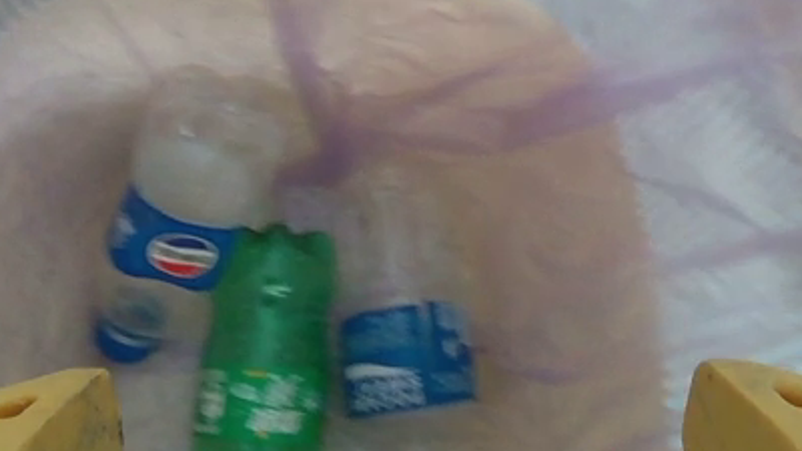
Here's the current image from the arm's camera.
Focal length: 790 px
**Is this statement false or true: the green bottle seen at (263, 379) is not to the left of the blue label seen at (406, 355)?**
false

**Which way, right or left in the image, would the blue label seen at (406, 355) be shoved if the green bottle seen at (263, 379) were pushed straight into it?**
right

